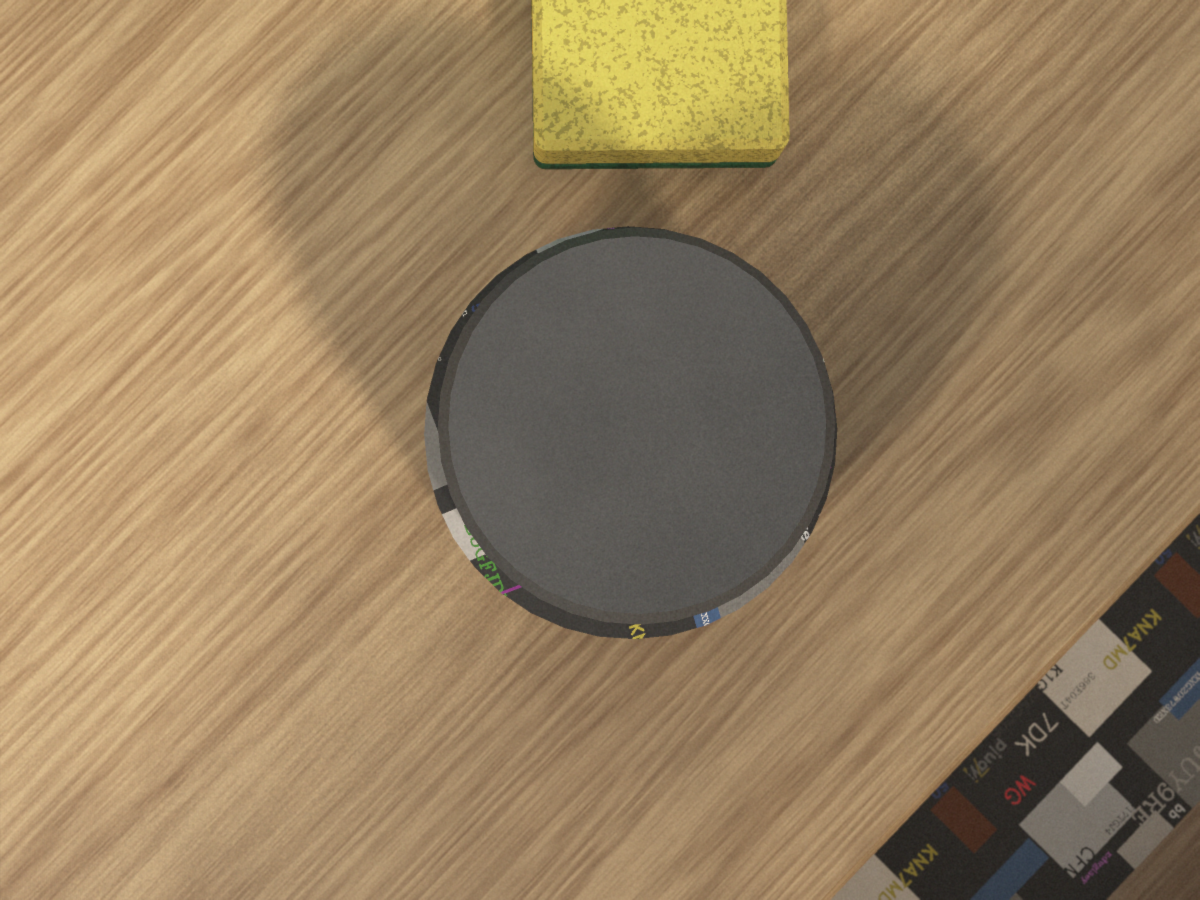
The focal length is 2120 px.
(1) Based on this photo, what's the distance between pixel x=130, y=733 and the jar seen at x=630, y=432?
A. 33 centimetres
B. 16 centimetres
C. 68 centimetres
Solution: B.
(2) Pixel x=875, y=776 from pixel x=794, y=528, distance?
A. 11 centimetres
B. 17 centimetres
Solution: A.
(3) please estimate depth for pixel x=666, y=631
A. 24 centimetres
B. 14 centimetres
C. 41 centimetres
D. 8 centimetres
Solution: C.
